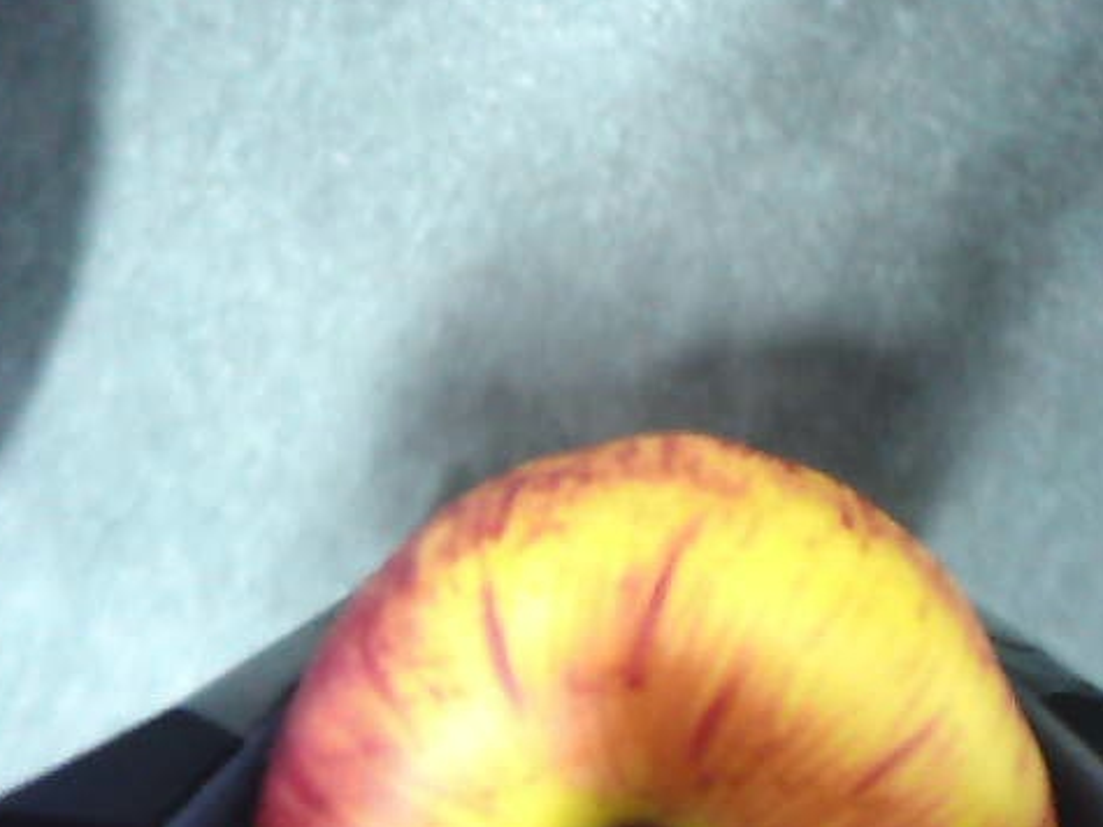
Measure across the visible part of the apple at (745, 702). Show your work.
Actual size ≈ 5.8 cm
Opposite edges: (293, 702), (1015, 702)
Size in pixels = 1015 − 293 = 722 px
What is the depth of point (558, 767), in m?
0.075
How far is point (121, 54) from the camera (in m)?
0.131
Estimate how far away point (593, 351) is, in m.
0.137
